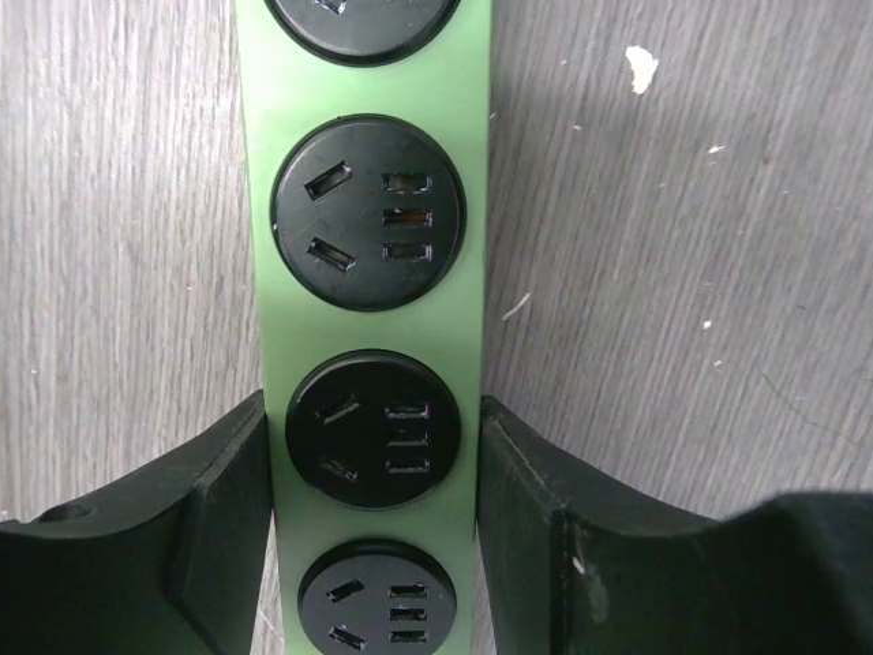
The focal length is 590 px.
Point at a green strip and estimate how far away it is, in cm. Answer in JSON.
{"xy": [428, 89], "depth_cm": 10.4}
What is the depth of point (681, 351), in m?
0.159
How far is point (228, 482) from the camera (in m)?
0.093
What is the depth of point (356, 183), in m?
0.106
